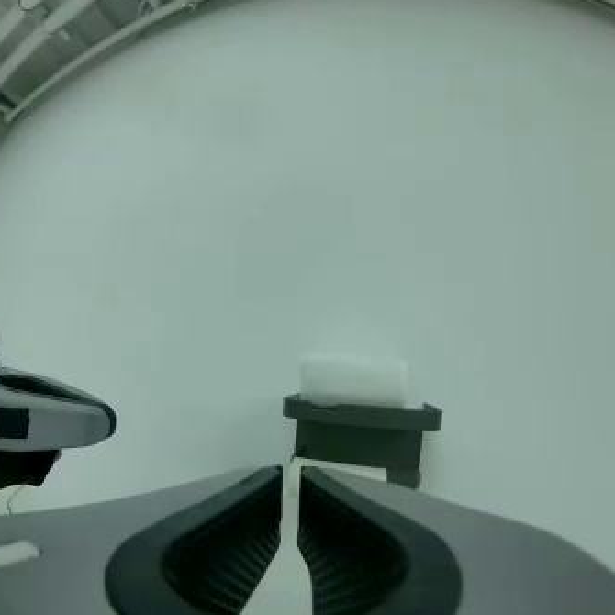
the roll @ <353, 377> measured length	10.5 centimetres
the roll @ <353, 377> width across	4.5 centimetres
